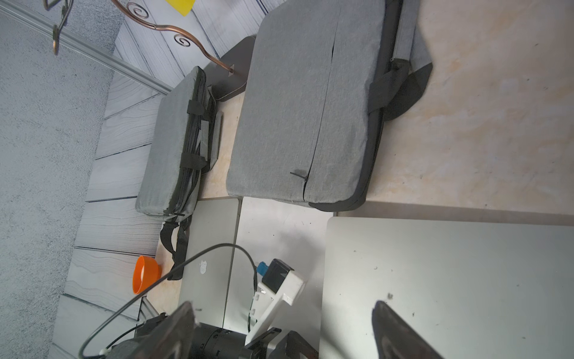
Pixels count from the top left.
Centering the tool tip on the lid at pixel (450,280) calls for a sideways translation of 15.5 centimeters right.
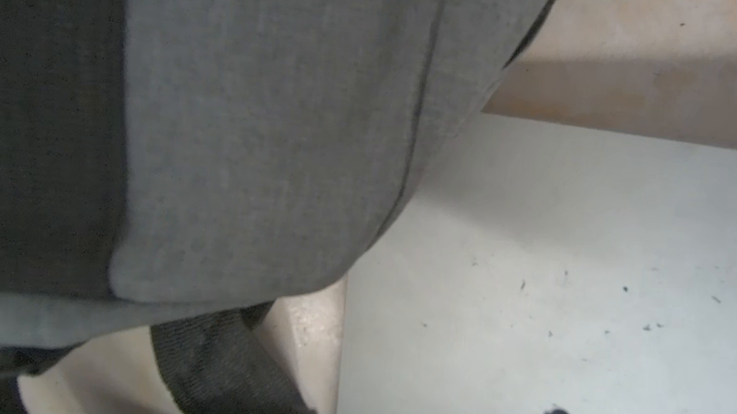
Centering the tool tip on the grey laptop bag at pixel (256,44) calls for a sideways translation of 3.1 centimeters left.
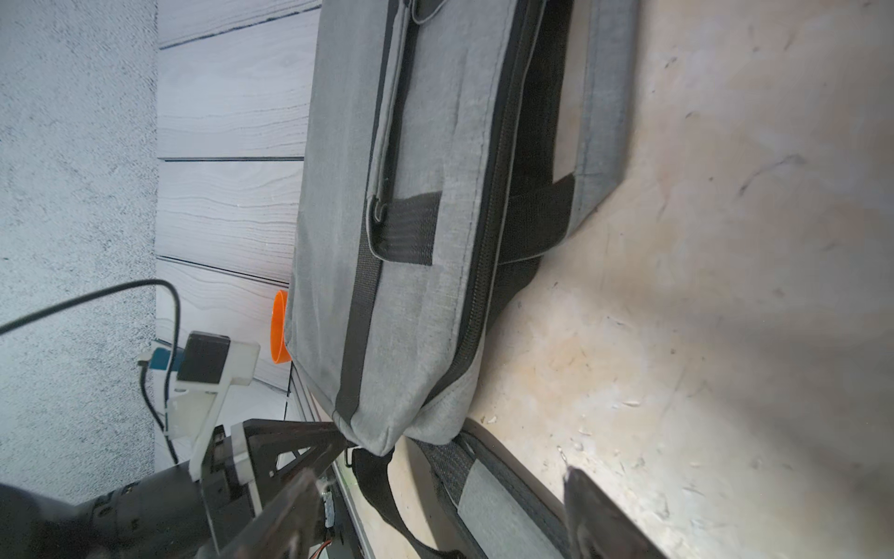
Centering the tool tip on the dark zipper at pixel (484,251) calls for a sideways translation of 1.8 centimeters right.
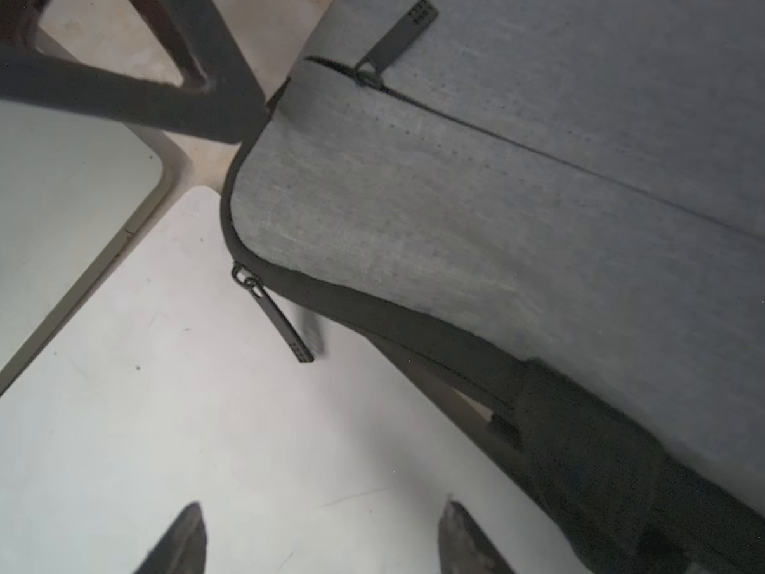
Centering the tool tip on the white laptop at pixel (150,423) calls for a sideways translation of 6.8 centimeters left.
